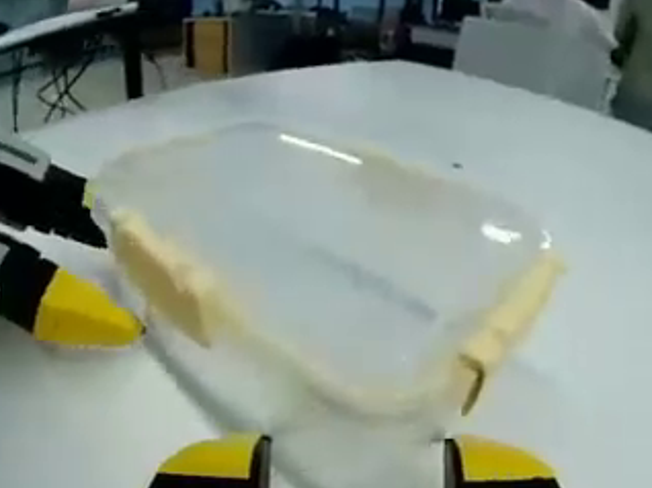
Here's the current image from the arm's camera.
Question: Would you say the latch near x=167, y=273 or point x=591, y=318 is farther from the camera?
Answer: Point x=591, y=318.

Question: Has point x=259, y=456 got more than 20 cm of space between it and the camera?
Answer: No.

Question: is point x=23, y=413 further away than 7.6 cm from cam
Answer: Yes.

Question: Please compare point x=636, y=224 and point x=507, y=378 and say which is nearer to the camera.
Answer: Point x=507, y=378.

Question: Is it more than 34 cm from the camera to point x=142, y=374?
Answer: No.

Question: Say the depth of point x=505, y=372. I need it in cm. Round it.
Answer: Roughly 18 cm.

